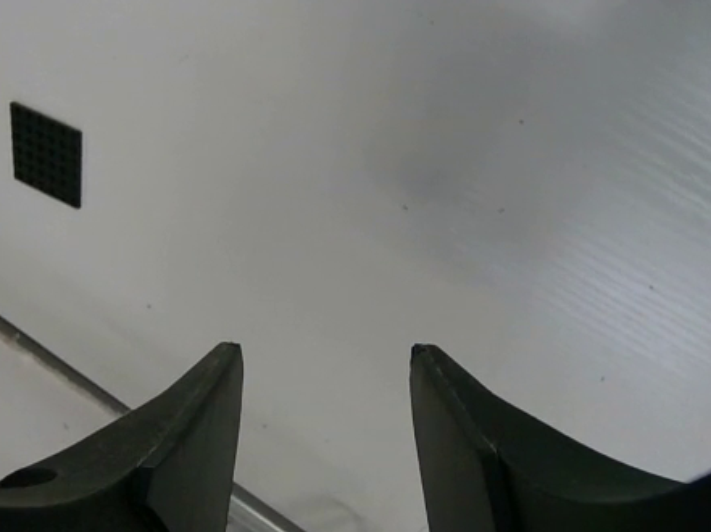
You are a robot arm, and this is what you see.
distance from camera to the black plate at pixel [44, 153], in centimetres?
Approx. 35 centimetres.
By how much does the camera's distance to pixel [186, 55] exceed its distance to pixel [663, 5], in centimetres?
Approx. 8 centimetres.
How far would I have to move to get from the black plate at pixel [44, 153] to pixel [68, 305] in a straight line, in centimetres?
Approx. 10 centimetres.
